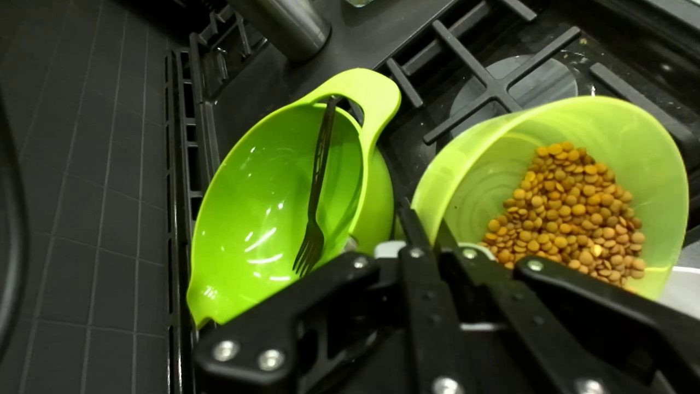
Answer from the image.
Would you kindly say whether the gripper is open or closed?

The gripper's jaws look closed, or nearly so, around the edge of a green container.

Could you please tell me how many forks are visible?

Just one.

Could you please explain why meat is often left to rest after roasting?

Resting helps the meat hold on to more of its juices when it is sliced.

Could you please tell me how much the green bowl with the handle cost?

I'm sorry, but I can't tell the bowl's price from a photo.

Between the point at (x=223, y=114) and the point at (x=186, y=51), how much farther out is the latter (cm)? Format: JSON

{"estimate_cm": 19.4}

